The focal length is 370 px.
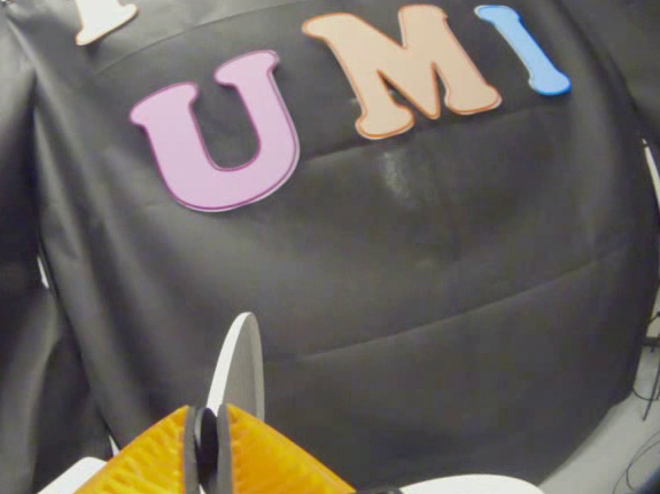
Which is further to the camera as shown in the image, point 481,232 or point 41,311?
point 481,232

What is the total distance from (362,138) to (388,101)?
10.3cm

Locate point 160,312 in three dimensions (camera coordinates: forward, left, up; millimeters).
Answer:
(569, 281, -130)

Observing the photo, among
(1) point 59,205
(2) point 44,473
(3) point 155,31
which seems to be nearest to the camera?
(2) point 44,473

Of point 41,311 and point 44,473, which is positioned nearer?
point 44,473

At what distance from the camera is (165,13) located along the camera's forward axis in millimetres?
639

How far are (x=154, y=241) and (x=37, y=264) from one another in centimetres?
22.4

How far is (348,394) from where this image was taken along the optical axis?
568 mm

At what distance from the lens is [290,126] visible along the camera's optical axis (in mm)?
615

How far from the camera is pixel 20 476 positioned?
0.248m

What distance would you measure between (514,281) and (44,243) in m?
0.851

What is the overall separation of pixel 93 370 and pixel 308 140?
1.920 ft

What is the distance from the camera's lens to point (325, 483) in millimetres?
83

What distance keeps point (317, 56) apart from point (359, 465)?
0.866 metres

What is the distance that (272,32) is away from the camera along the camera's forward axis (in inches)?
24.94

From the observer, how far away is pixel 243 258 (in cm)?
59.1

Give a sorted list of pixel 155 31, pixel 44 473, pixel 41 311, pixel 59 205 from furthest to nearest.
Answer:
1. pixel 155 31
2. pixel 59 205
3. pixel 41 311
4. pixel 44 473

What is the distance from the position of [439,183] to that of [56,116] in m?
0.800

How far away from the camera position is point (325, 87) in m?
0.623

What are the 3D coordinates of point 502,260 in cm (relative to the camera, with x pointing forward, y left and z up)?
(60.4, -31.2, -2.8)

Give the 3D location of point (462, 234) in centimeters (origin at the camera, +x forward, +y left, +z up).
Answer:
(60.5, -23.0, 2.3)

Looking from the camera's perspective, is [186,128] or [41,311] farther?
[186,128]

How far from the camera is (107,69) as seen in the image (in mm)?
626
